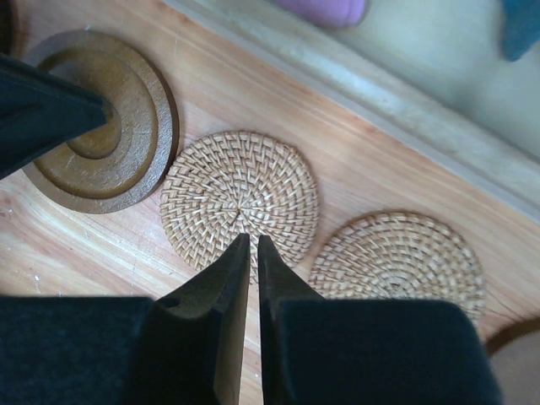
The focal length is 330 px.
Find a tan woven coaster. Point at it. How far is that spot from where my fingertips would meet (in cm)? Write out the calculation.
Where the fingertips would meet: at (253, 243), depth ≈ 14.9 cm
Tan woven coaster: at (233, 183), depth ≈ 20.0 cm
Ahead = object depth - fingertip depth = 20.0 - 14.9 = 5.1 cm
Right of the fingertips ≈ -1.4 cm
Down from the fingertips ≈ -3.0 cm
Total distance = √(ahead² + right² + down²) = √(5.1² + (-1.4)² + (-3.0)²) = 6.1 cm
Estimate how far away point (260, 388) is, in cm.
23.1
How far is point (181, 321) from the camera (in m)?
0.04
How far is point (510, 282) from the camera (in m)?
0.20
